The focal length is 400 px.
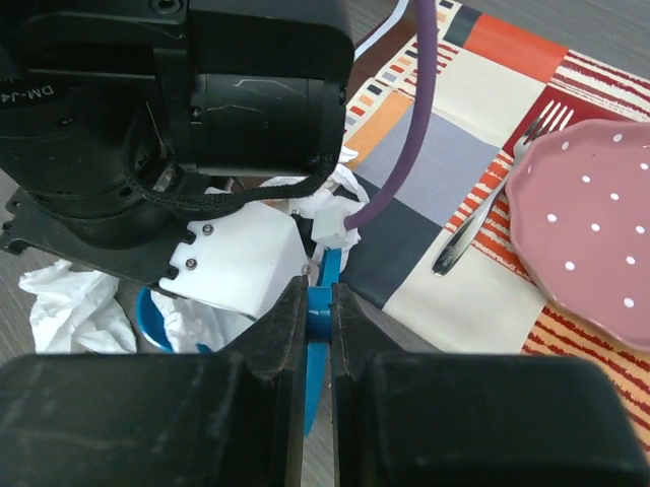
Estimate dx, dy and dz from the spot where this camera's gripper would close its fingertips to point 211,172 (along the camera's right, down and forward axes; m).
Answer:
(-0.036, -0.042, -0.015)

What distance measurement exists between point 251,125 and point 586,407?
11.2 centimetres

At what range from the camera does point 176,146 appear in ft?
0.398

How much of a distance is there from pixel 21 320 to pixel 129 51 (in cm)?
29.3

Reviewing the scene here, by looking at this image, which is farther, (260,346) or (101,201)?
(101,201)

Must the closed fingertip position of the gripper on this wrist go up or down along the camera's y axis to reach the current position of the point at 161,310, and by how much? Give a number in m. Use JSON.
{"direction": "down", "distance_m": 0.024}

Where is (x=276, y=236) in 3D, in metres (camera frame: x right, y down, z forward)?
(-0.024, -0.003, 0.196)

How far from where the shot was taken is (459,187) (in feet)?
1.091

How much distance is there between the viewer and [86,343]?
10.35 inches

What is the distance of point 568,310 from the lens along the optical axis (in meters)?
0.271

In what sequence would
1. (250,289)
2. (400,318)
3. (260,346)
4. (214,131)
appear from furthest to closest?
(400,318)
(250,289)
(214,131)
(260,346)

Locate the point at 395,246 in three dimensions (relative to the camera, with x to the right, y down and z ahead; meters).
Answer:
(0.054, 0.002, 0.312)

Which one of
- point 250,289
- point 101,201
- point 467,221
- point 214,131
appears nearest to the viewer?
point 214,131

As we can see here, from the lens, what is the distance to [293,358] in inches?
3.25

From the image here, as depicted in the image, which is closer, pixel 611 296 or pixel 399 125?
pixel 611 296

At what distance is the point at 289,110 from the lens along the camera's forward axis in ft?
0.397

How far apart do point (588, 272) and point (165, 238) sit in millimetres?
286

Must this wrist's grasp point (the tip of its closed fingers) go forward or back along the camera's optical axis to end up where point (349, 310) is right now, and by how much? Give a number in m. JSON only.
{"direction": "back", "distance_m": 0.039}

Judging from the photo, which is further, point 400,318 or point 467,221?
point 467,221

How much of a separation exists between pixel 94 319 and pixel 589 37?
52.5 centimetres

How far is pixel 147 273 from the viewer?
18.9 cm

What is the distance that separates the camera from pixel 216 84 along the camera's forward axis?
4.46 inches

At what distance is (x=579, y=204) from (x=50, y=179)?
1.124ft

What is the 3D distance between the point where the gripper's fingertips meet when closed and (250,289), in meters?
0.049

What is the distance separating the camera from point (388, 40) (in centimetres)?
41.6

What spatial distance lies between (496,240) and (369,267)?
0.334 feet

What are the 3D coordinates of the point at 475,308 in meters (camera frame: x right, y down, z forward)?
(0.108, 0.048, 0.286)
